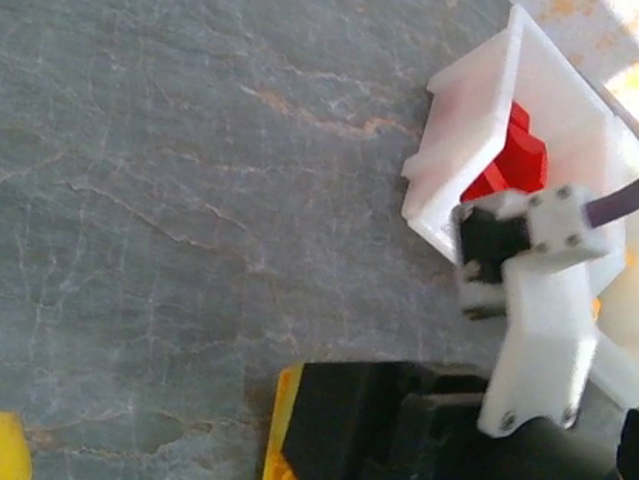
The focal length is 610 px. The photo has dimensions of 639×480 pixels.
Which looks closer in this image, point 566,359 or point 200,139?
point 566,359

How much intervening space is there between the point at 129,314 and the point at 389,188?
0.628ft

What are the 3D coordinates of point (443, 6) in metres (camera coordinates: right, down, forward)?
(0.105, -0.198, 0.506)

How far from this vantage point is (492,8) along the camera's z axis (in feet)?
1.860

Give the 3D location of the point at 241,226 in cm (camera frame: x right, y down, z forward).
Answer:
(-3.9, -0.7, 30.1)

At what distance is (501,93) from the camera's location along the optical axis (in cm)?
35.5

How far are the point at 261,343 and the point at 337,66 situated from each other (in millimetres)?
195

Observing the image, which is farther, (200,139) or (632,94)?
(632,94)

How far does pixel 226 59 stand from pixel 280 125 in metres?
0.047

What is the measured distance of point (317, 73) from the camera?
1.226 feet

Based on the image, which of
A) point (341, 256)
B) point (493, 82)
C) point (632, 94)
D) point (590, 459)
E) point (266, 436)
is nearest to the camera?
point (590, 459)

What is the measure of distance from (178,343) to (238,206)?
7.7cm

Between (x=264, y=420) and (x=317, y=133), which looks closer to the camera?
(x=264, y=420)

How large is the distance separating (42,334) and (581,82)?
38.9 cm

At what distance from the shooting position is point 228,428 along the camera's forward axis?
0.864ft

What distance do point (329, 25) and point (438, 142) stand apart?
10.7 cm

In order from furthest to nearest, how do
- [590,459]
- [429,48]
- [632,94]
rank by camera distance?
[632,94], [429,48], [590,459]

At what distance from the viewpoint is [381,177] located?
38.2 centimetres

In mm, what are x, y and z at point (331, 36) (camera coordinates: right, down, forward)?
(8, -135, 395)

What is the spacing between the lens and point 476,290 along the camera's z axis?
0.194m

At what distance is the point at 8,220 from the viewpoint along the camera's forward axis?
23.1cm

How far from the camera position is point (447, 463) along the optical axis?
174 millimetres

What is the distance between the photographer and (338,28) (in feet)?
1.320
